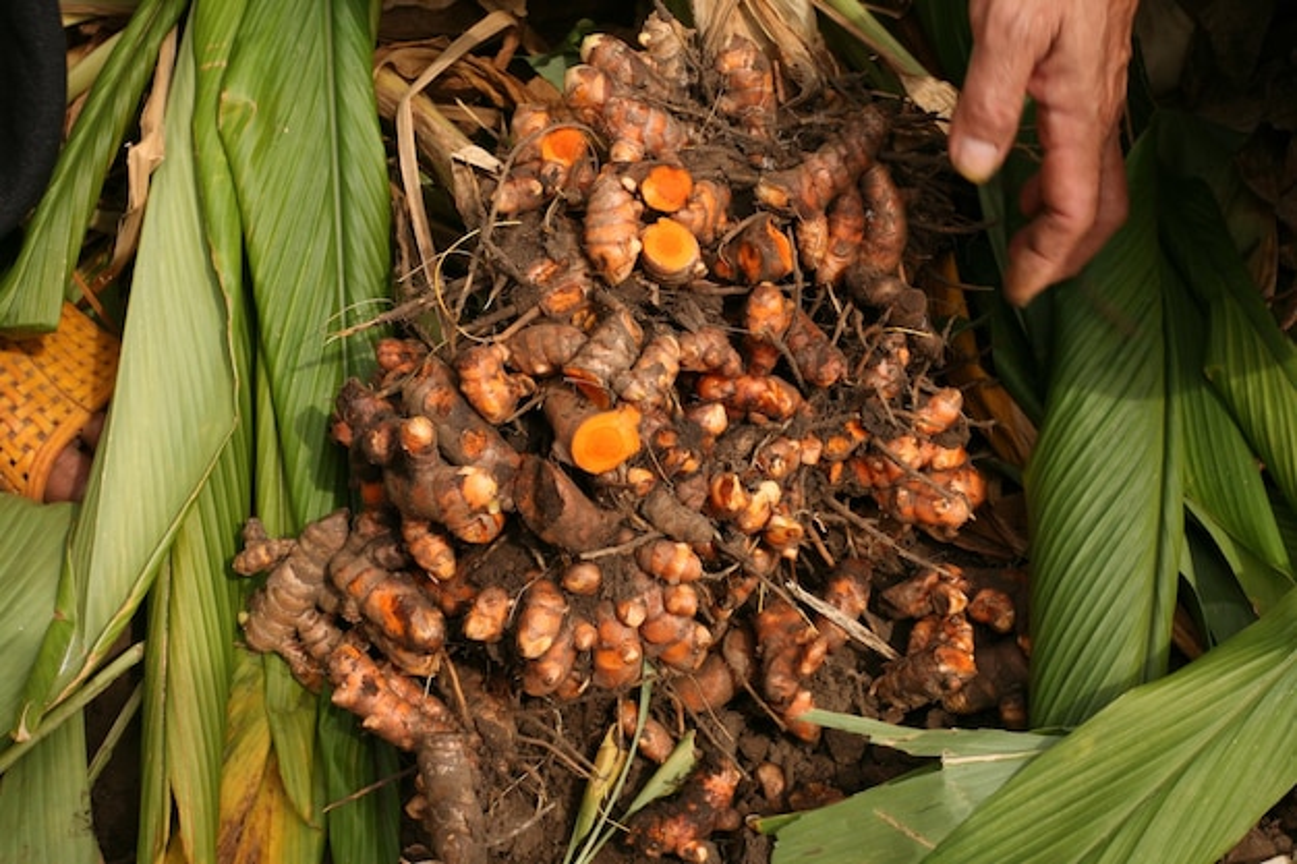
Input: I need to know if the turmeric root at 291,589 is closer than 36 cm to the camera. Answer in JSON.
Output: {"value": false}
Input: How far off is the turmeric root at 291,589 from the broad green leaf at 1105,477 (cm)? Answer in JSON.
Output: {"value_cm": 37.8}
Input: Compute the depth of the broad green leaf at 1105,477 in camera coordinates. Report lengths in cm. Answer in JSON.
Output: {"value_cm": 87.3}
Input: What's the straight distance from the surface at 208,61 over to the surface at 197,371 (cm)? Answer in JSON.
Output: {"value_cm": 15.3}
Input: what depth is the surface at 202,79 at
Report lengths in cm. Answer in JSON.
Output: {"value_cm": 91.2}
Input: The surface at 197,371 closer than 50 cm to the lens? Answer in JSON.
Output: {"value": false}
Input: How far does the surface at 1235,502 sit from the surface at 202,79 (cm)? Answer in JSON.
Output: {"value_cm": 53.0}
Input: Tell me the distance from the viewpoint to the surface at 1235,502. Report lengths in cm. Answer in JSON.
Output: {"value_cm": 87.8}
